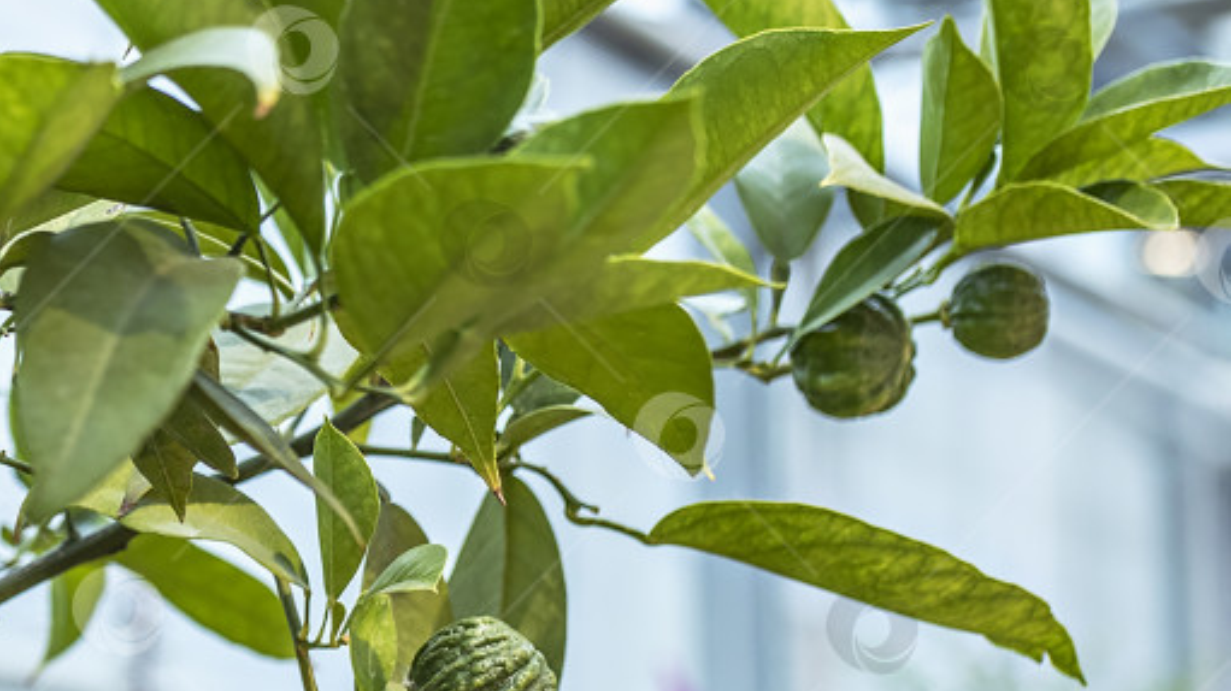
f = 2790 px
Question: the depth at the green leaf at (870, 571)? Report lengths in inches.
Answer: 22.6 inches

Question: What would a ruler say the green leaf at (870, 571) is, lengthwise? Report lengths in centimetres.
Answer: 8.8 centimetres

